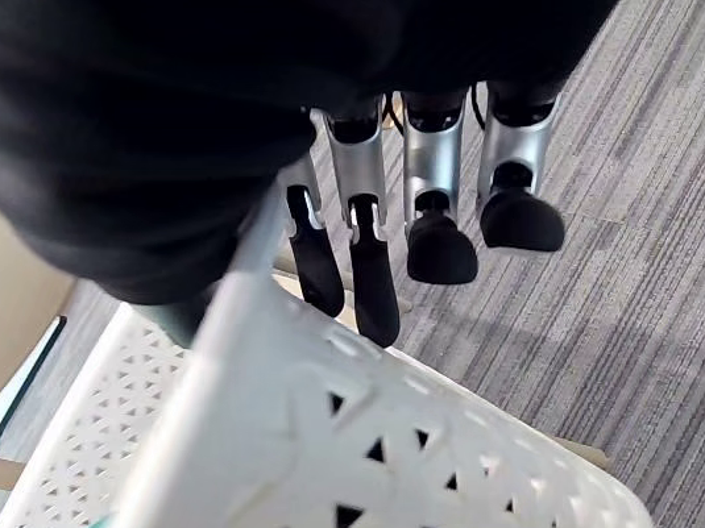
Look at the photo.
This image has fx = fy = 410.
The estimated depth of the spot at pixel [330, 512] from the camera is 7.6 cm.
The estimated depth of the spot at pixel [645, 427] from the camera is 38.3 cm.
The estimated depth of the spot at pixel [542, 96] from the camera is 10.7 cm.
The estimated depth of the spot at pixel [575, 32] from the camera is 7.3 cm.
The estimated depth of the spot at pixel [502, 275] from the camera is 54.5 cm.
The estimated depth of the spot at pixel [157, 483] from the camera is 6.2 cm.
